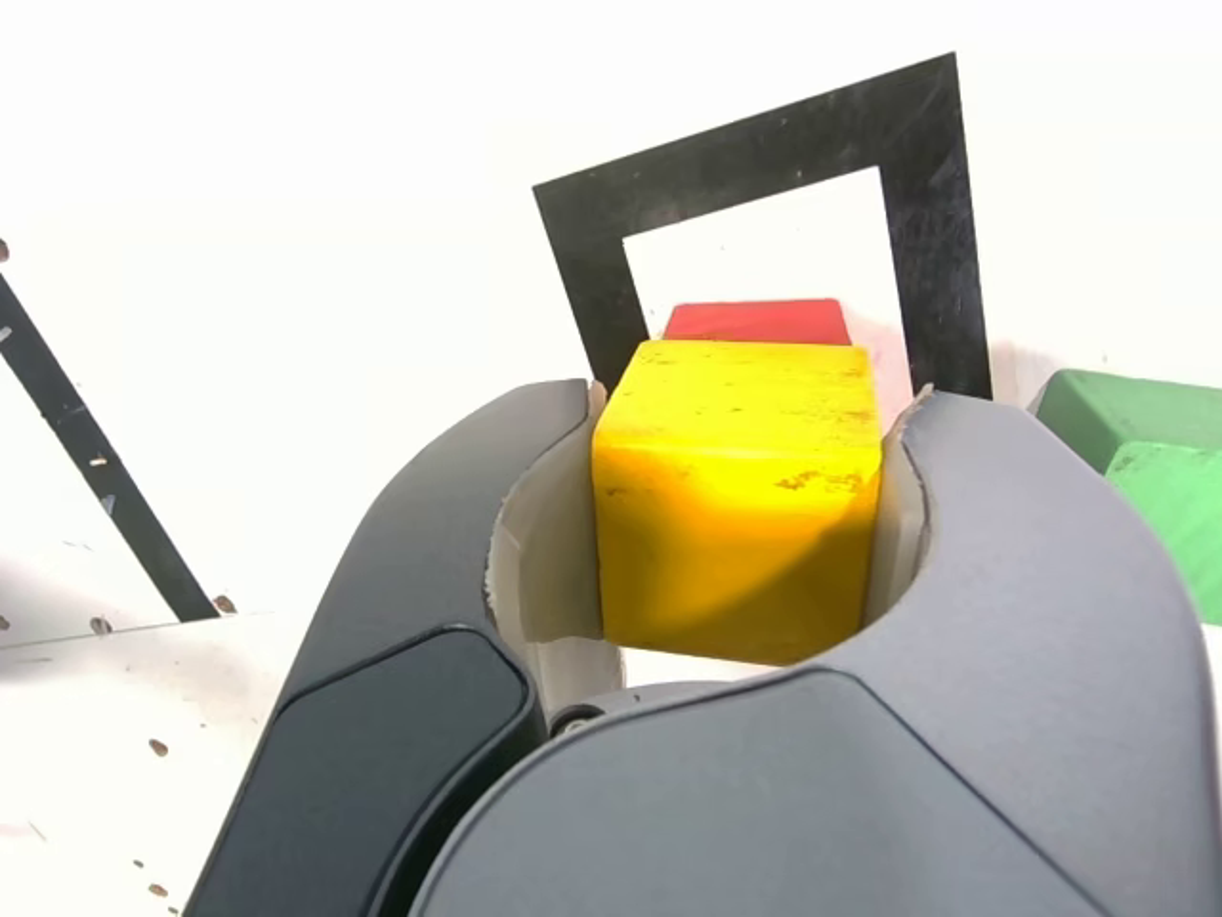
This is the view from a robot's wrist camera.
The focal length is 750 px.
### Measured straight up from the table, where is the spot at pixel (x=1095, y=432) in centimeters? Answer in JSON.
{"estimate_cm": 2.9}

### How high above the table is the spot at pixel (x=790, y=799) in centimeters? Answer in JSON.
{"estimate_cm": 14.8}

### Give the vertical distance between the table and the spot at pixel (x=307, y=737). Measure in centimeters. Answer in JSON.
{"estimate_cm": 14.4}

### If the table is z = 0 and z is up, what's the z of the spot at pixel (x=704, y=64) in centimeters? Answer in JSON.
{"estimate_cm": 0.0}

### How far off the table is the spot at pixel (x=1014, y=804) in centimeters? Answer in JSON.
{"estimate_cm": 14.6}

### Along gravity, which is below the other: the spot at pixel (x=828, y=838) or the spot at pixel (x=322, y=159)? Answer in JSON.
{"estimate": "spot at pixel (x=322, y=159)"}

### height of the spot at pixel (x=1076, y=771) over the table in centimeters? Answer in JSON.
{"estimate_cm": 14.3}

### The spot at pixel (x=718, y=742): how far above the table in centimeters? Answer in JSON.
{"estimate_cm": 14.3}

